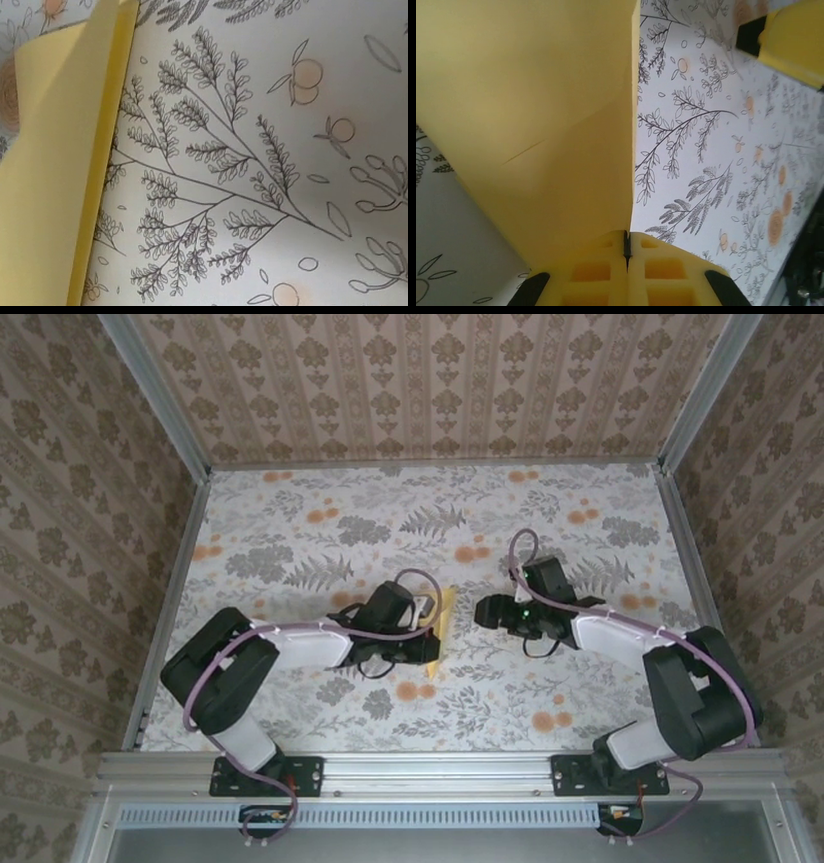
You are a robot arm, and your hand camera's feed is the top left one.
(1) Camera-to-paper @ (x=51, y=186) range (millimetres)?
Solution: 163
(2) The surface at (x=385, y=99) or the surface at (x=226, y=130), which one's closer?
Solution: surface at (x=385, y=99)
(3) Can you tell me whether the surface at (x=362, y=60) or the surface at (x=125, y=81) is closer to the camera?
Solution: surface at (x=362, y=60)
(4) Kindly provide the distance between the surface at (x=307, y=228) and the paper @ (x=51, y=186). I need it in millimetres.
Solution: 102
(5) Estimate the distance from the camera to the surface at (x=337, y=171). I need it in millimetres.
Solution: 116
